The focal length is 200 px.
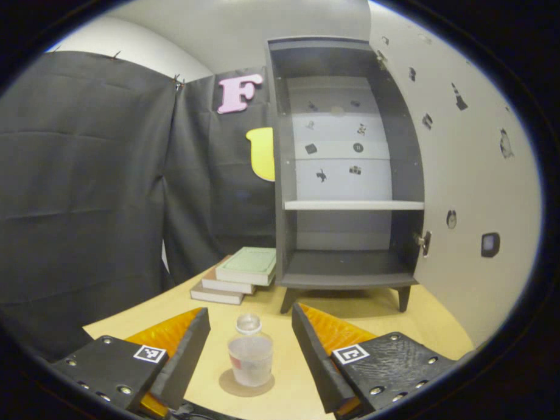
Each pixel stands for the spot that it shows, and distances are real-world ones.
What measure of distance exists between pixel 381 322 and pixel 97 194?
1211 mm

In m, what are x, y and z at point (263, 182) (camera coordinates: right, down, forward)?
(-0.080, -0.154, 0.942)

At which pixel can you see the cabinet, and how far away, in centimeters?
(346,173), 67.8 centimeters

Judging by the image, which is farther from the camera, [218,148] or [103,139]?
[218,148]

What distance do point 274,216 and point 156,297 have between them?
66.2 centimetres

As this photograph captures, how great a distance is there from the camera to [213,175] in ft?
3.24

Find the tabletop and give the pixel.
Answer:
[282,380]

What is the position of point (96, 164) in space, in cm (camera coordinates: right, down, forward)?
(-83.5, -25.3, 57.4)

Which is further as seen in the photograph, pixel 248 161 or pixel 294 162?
pixel 248 161

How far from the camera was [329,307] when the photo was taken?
1.689 ft

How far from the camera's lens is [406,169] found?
1.599 feet

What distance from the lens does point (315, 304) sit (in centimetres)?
53.5

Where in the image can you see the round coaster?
(246,391)

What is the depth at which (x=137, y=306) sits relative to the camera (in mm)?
426

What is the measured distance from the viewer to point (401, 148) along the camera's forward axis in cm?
50.4

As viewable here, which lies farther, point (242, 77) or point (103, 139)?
point (242, 77)

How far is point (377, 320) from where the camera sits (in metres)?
0.41

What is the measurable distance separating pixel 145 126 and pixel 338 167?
3.571 ft

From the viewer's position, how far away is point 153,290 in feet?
2.83

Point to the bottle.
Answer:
(250, 358)

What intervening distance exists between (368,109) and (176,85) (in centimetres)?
138.9
